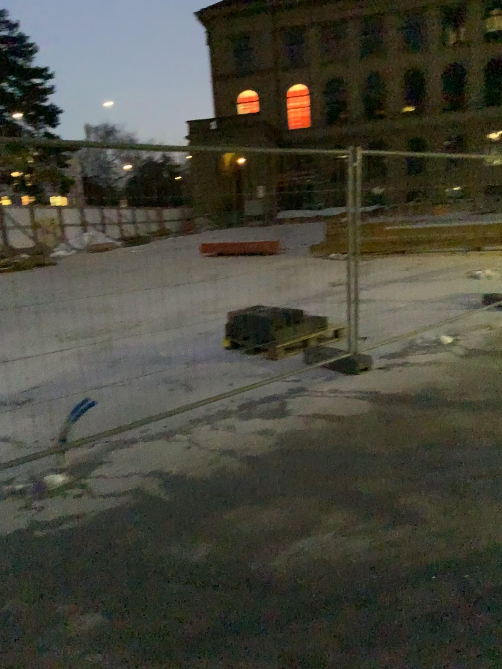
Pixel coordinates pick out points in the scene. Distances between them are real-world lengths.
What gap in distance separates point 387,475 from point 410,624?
1.13m

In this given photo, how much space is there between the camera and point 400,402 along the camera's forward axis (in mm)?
4207

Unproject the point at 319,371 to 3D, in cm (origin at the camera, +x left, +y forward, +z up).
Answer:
(-59, 475, -38)

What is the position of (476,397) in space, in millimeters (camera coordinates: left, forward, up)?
(-1722, 4215, -534)

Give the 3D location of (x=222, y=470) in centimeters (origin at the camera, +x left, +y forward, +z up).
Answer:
(16, 325, -84)

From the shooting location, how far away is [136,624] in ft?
6.83

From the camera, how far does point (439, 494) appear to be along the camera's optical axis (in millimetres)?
2893

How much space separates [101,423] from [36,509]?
1078mm

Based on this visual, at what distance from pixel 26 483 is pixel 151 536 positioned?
3.22 ft

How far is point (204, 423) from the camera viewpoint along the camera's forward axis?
12.9 ft

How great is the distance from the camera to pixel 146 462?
3.39 metres

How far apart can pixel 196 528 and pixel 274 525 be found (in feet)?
1.25

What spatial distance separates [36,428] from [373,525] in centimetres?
250

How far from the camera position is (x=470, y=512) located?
271 cm

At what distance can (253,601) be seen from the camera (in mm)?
2172

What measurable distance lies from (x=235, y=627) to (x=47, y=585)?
0.85 metres

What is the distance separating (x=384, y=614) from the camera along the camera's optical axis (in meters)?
2.07

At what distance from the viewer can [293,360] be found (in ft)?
15.0
